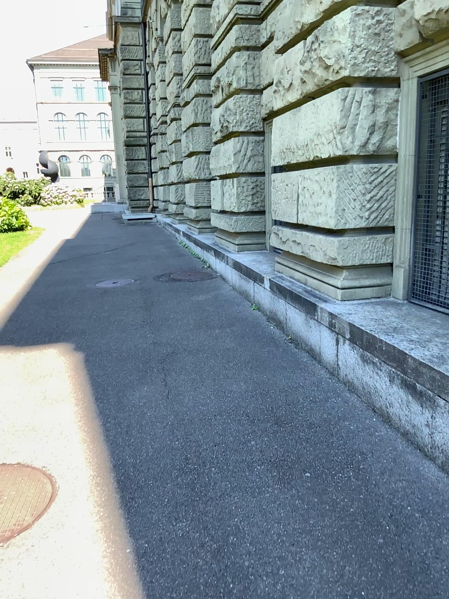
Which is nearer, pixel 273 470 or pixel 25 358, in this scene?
pixel 273 470

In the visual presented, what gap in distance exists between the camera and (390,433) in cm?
275

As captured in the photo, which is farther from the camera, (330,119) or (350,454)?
(330,119)

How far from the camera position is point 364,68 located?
341 centimetres

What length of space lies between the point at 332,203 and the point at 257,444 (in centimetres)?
184

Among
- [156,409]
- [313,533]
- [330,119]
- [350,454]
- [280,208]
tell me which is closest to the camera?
[313,533]

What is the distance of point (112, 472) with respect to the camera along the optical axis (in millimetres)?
2508

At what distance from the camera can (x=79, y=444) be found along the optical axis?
279cm

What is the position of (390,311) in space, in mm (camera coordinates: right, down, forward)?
(1129, 124, 3367)

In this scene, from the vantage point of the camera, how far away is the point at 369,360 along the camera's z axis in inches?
119

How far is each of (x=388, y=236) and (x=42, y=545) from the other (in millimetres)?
2929

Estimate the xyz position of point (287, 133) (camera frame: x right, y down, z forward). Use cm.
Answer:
(55, -136, 425)

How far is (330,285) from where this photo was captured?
4.00 meters

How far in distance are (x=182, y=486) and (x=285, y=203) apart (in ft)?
9.20

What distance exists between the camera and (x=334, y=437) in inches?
107

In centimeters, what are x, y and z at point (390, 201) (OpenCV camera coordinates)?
(121, -66, 360)

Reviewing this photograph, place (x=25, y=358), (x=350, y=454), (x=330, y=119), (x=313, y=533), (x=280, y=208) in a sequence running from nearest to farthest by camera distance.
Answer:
(x=313, y=533)
(x=350, y=454)
(x=330, y=119)
(x=25, y=358)
(x=280, y=208)

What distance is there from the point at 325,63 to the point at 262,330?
228 centimetres

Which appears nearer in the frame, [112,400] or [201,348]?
[112,400]

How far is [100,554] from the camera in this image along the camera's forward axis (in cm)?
196

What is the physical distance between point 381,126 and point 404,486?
2.42m

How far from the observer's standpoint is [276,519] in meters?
2.09

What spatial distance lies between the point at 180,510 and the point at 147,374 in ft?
5.43
